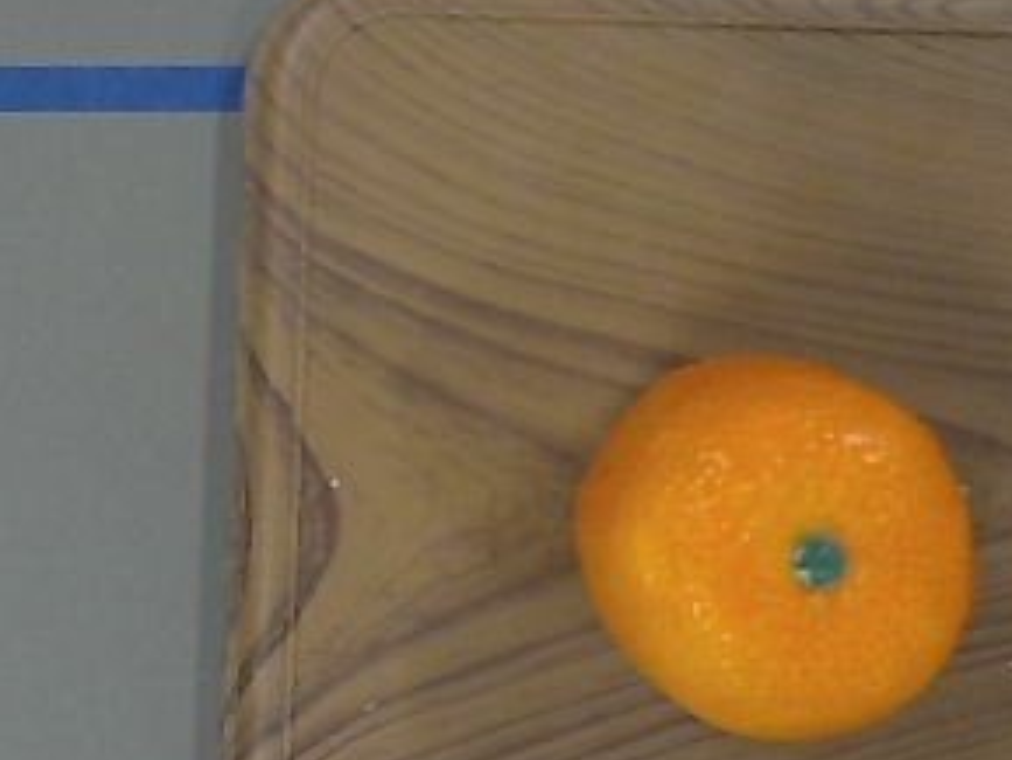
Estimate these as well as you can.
Width of the orange greater than 3.6 cm? Yep.
Could you estimate how far the orange is from the camera, in centimeters? 29.5 cm.
